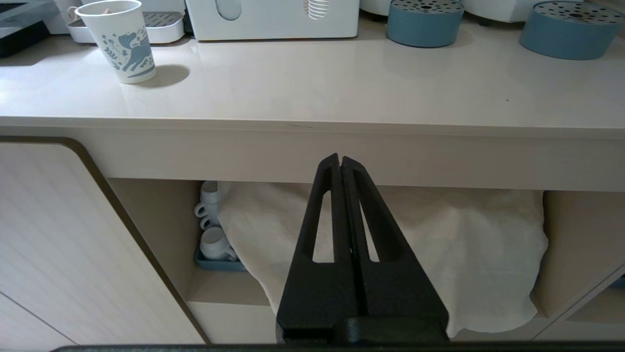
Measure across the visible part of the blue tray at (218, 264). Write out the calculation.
True size ≈ 10.6 cm
Opposite edges: (195, 255), (236, 271)
Size in pixels = √((236 − 195)² + (271 − 255)²) = 44 px
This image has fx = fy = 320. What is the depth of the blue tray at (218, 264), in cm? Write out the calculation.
Distance from the camera = focal length × true size / size in pixels = 320 × 10.6 / 44 = 77.1 cm
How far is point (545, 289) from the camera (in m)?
0.691
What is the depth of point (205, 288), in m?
0.741
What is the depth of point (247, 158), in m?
0.407
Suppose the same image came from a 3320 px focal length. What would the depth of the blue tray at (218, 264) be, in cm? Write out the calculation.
Distance from the camera = focal length × true size / size in pixels = 3320 × 10.6 / 44 = 799.8 cm
